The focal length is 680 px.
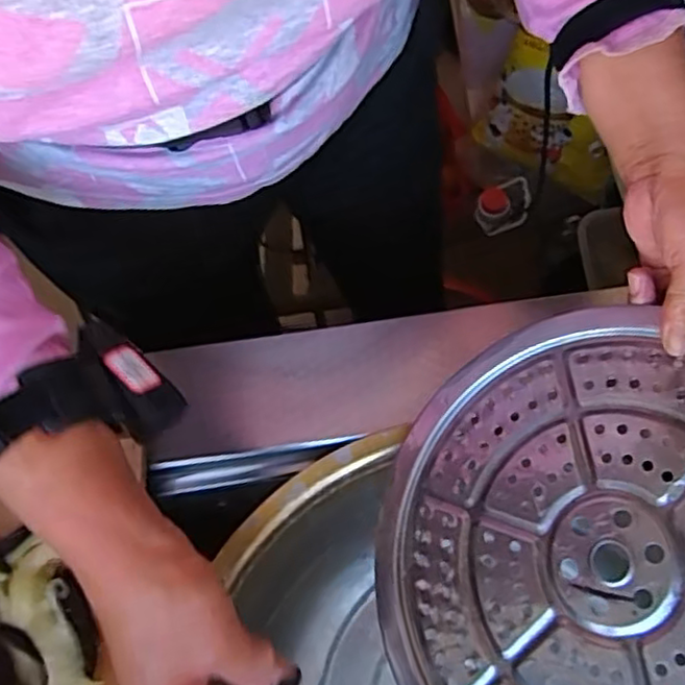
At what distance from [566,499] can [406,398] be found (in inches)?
13.71

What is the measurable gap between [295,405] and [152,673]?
1.364 feet

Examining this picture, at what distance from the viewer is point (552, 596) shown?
1.205 ft

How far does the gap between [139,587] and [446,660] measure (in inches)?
6.96

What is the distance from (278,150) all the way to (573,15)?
0.190 meters

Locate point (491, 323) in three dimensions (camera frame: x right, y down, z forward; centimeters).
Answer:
(15.3, -1.9, 67.6)

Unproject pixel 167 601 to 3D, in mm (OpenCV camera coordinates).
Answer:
(-78, 120, 339)

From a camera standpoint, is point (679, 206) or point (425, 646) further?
point (425, 646)

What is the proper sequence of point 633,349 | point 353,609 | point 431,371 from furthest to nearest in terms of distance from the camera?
point 431,371, point 353,609, point 633,349

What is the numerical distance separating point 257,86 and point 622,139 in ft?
0.665

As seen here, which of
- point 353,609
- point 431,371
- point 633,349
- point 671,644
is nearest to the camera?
point 671,644

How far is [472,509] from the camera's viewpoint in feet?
1.335

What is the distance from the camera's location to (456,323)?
27.33 inches

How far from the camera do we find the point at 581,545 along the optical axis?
365 mm

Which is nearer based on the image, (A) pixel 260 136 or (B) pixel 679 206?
(B) pixel 679 206

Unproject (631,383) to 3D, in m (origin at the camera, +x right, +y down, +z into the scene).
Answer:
(0.167, 0.024, 0.373)

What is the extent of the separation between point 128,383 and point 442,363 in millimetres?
377

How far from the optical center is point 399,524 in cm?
43.2

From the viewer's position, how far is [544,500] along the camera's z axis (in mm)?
383

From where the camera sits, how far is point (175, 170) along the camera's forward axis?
40.0 cm

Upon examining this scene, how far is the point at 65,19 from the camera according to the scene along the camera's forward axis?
0.256 meters

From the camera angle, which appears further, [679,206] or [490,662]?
[490,662]

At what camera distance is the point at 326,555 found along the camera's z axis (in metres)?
0.570
